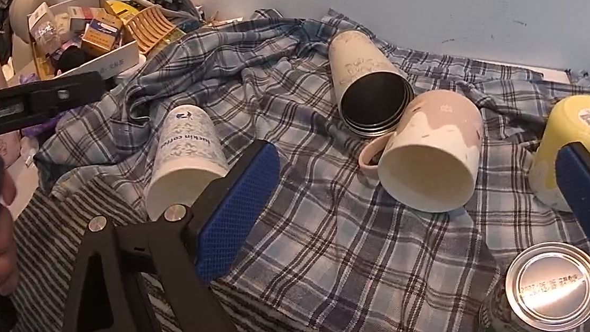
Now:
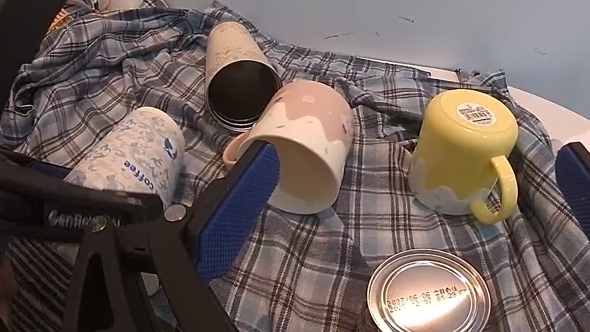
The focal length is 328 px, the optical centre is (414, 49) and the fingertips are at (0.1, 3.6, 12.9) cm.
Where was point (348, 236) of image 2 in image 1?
[477, 232]
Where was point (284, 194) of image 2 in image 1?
[419, 195]
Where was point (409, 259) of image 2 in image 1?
[541, 251]
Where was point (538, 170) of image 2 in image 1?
out of view
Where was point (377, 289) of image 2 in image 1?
[513, 277]
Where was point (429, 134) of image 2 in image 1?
[552, 138]
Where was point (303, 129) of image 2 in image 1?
[445, 137]
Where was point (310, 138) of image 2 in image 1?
[452, 146]
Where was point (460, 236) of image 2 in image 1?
[573, 231]
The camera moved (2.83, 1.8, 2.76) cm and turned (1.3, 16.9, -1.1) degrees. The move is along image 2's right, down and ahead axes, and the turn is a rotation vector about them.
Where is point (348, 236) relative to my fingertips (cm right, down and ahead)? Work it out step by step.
In image 1: (477, 232)
Lens distortion: too large to triangulate
Estimated depth: about 21.7 cm
Right of the camera: about -5.0 cm
Down from the camera: about 14.3 cm
Offset = (right, down, depth) - fingertips = (-5.0, 14.3, 21.7) - (0.1, 3.6, 12.9) = (-5.1, 10.7, 8.8) cm
Would the fingertips close on that exact spot? no
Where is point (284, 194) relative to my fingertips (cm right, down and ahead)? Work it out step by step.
In image 1: (419, 195)
Lens distortion: too large to triangulate
Estimated depth: about 22.9 cm
Right of the camera: about -10.4 cm
Down from the camera: about 11.6 cm
Offset = (right, down, depth) - fingertips = (-10.4, 11.6, 22.9) - (0.1, 3.6, 12.9) = (-10.5, 8.0, 10.0) cm
Would the fingertips close on that exact spot? no
